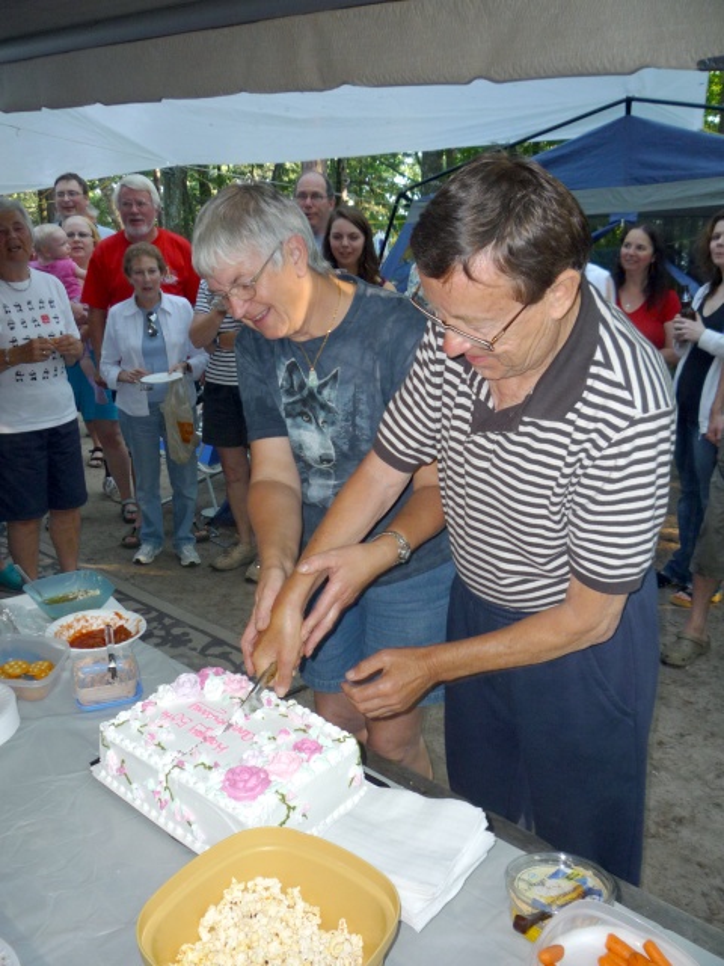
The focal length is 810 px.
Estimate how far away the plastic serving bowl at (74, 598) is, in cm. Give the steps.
Edges: (34, 602), (111, 582)
Real span: about 19.3 cm
Span in pixels = sqrt((111 - 34)^2 + (602 - 582)^2) = 80 px
Distance = focal length * real span / span in pixels = 810 * 19.3 / 80 = 195.4 cm
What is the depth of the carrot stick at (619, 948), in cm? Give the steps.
Edges: (608, 936), (633, 954)
Real span: about 3.4 cm
Span in pixels = sqrt((633 - 608)^2 + (954 - 936)^2) = 31 px
Distance = focal length * real span / span in pixels = 810 * 3.4 / 31 = 88.8 cm
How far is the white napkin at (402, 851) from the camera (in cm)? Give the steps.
Edges: (363, 792), (463, 886)
Real span: about 19.3 cm
Span in pixels = sqrt((463 - 363)^2 + (886 - 792)^2) = 137 px
Distance = focal length * real span / span in pixels = 810 * 19.3 / 137 = 114.1 cm
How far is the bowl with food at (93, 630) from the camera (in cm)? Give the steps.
Edges: (48, 636), (145, 620)
Real span: about 21.8 cm
Span in pixels = sqrt((145 - 48)^2 + (636 - 620)^2) = 98 px
Distance = focal length * real span / span in pixels = 810 * 21.8 / 98 = 180.2 cm
